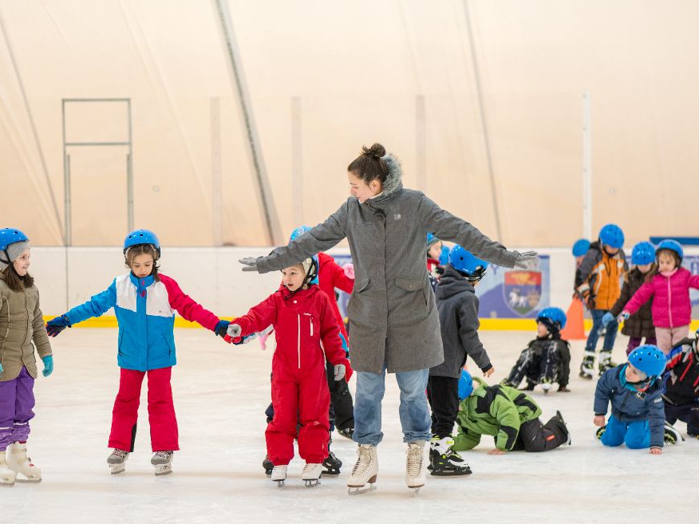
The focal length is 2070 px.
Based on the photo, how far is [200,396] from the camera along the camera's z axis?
532 inches

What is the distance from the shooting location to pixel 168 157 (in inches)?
950

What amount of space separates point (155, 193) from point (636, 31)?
6.02 meters

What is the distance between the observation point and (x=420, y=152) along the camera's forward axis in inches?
932

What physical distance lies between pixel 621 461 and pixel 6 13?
58.5 ft

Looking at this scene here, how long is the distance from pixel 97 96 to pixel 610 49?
622 centimetres

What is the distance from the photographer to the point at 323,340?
8.69 m

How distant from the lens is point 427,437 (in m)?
8.22

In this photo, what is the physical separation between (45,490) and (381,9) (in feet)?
57.5

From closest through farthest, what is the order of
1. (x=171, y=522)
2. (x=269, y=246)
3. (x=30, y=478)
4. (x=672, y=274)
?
(x=171, y=522) < (x=30, y=478) < (x=672, y=274) < (x=269, y=246)

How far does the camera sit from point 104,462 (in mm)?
9476

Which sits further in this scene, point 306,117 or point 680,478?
point 306,117

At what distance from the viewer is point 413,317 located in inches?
311

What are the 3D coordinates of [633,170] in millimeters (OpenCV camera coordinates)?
(3318, -1070, 24213)

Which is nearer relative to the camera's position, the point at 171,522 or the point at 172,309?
the point at 171,522

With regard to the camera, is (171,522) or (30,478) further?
(30,478)

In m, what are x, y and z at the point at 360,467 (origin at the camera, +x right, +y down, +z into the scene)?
(0.04, 0.81, 8.15)

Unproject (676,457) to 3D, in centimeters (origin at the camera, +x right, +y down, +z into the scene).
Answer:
(152, 91, 967)

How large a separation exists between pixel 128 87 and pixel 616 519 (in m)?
18.7

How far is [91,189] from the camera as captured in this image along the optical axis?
2337 cm

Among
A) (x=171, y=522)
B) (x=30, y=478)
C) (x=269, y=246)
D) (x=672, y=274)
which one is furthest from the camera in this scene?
(x=269, y=246)

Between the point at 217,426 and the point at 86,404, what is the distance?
1712 millimetres

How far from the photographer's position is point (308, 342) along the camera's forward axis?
8538mm
